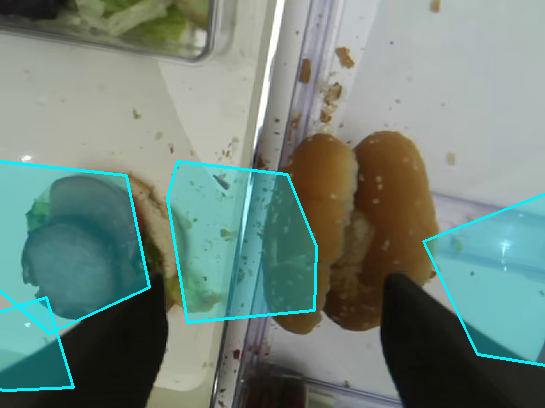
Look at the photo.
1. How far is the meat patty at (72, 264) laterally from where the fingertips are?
10.3 cm left.
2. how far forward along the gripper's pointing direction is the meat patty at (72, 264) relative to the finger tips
8.7 cm.
